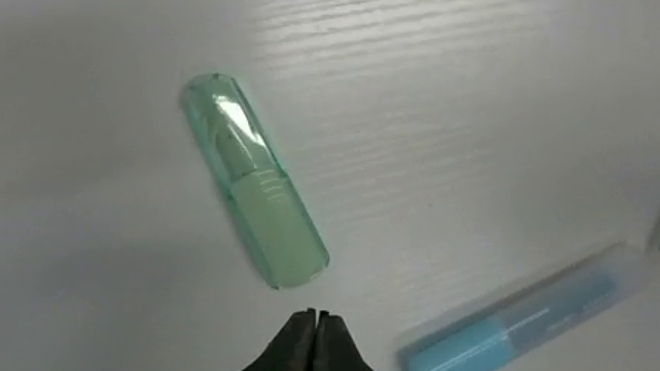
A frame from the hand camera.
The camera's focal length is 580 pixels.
Which way does the blue marker at (514, 325) slide in the picture if it's pulled toward the green marker at (256, 181), left or right?
Answer:
left
If a cloth were dragged sideways across the view toward the left, which would be the final one it met, the blue marker at (514, 325) or the green marker at (256, 181)?
Answer:
the green marker
